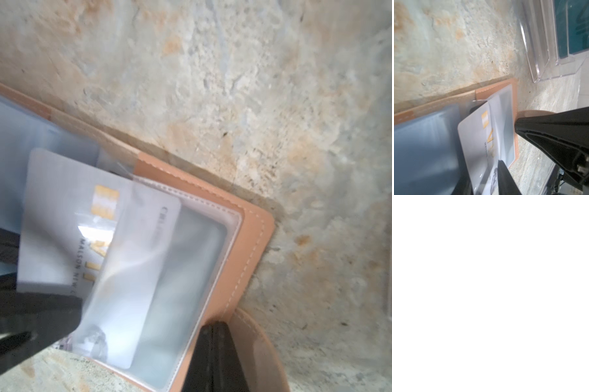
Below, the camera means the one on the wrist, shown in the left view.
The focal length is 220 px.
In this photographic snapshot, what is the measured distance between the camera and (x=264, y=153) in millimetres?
83

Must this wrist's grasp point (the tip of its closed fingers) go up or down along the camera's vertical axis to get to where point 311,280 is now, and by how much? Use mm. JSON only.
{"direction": "up", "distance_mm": 23}

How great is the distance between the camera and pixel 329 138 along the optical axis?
0.076 m

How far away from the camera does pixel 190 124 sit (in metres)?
0.090

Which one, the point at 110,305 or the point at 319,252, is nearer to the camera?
the point at 319,252

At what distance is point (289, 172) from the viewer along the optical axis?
0.081 metres

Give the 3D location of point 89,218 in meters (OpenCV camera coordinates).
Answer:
(-0.041, 0.008, 0.090)

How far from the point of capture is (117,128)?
9.9cm

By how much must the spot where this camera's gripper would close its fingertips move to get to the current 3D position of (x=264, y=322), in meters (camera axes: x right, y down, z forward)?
(0.022, -0.003, 0.000)

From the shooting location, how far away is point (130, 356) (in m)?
0.109

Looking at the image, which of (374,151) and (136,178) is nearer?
(374,151)

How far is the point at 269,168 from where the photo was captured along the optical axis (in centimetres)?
8.3

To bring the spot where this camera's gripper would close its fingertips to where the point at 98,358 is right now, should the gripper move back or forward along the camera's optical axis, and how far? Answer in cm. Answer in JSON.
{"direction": "forward", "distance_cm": 2.0}

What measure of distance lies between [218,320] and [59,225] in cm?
7.5

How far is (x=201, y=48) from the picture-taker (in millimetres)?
85

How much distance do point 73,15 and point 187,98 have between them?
0.186 feet

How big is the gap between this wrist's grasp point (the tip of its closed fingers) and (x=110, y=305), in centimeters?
4.9

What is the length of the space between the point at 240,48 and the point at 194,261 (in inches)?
3.09

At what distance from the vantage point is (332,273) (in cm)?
8.1

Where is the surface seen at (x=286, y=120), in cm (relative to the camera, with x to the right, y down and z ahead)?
(3.3, -2.6, 7.9)

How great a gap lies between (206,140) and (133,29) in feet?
0.160

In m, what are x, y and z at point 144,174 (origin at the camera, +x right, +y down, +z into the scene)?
(-0.021, -0.008, 0.095)

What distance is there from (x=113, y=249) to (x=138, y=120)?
51mm

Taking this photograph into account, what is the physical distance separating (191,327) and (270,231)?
0.180 ft
